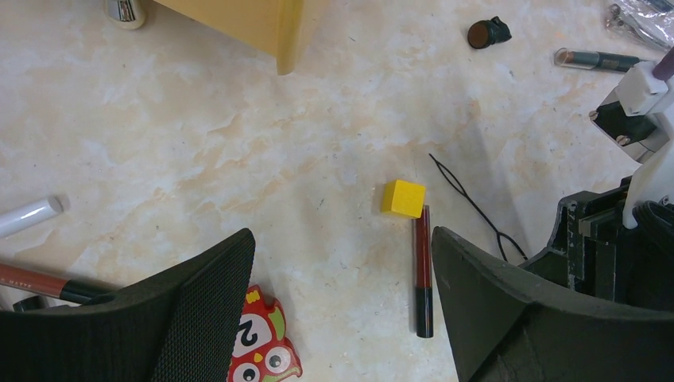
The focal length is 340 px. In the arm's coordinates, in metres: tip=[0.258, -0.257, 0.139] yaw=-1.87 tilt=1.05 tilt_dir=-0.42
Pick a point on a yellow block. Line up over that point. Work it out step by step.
Yellow block: pixel (403, 192)
Going straight down, the gripper lands at: (308, 241)
Gap right in the picture ≈ 0.068 m
Gap up in the picture ≈ 0.038 m
Picture right, in the arm's axes = (cos(yaw), sin(yaw)) = (cos(-1.87), sin(-1.87)) = (-0.295, -0.956)
Picture up, in the arm's axes = (-sin(yaw), cos(yaw)) = (0.956, -0.295)
Move = gap right × picture right + gap up × picture up = 0.068 × (-0.295, -0.956) + 0.038 × (0.956, -0.295) = (0.016, -0.076) m
Target = tip + move = (0.258, -0.257) + (0.016, -0.076) = (0.274, -0.333) m
Length of the move = √(0.016² + (-0.076)²) = 0.078 m
Lined up before moving (within 0.02 m)? 0.078 ≥ 0.02, so no
